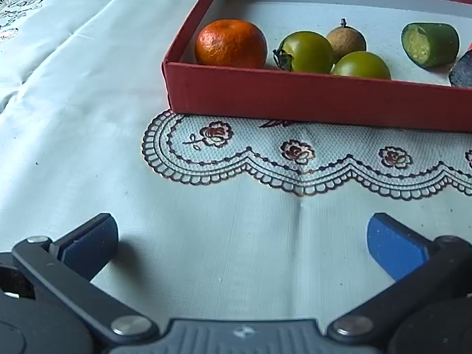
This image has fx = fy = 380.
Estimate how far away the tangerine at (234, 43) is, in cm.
23.0
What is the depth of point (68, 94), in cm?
23.9
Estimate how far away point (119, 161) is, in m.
0.19
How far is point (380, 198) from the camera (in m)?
0.17
